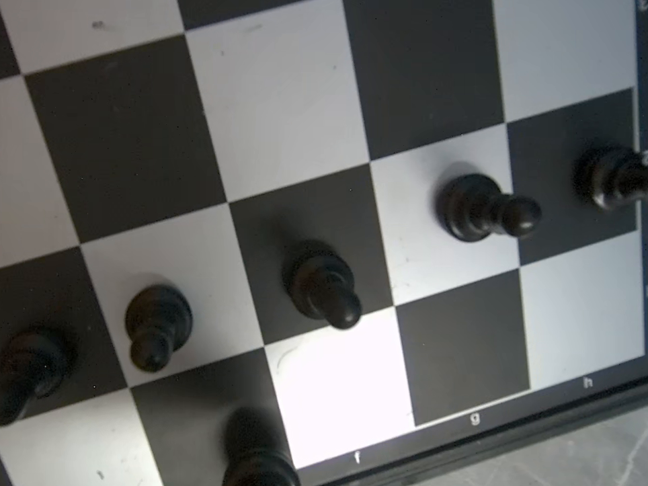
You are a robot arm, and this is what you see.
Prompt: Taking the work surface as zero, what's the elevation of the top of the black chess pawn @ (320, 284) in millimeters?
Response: 45

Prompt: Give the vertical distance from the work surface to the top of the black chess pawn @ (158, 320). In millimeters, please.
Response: 42

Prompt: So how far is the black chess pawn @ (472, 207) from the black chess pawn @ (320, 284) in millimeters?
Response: 40

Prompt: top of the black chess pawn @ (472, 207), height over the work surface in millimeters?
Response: 45

